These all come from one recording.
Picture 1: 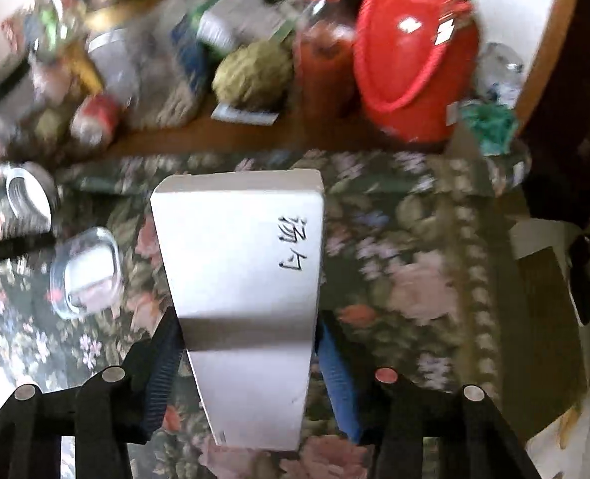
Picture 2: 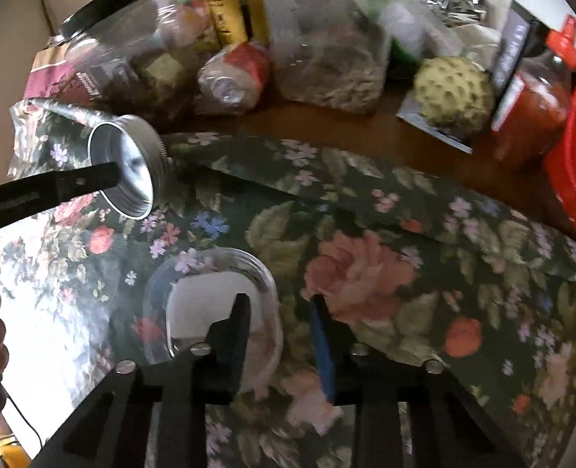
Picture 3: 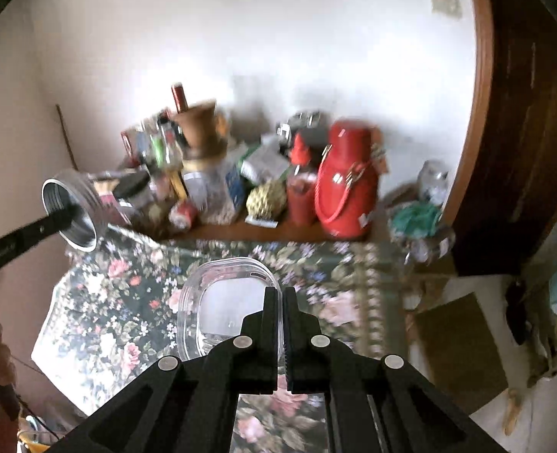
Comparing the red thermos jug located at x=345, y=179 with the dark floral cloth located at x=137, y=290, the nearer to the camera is the red thermos jug.
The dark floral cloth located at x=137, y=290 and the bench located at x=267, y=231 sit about 284 millimetres from each other.
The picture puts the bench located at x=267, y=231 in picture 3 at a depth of 457 millimetres.
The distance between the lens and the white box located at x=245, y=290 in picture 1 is 96 millimetres.
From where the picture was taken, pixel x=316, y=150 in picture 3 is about 381 millimetres away.
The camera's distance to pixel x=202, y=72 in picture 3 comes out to 534 millimetres.
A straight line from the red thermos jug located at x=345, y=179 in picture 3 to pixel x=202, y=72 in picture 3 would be 520 millimetres long.
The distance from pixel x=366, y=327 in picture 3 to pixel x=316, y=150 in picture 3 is 287 millimetres.
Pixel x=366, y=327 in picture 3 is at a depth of 289 millimetres.
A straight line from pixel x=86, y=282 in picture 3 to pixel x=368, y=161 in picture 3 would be 628 millimetres long.
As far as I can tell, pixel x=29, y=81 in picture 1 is 199 millimetres from the camera.
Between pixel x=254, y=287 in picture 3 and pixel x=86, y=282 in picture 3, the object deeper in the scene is pixel x=86, y=282 in picture 3.
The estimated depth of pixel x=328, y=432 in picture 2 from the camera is 90 millimetres.
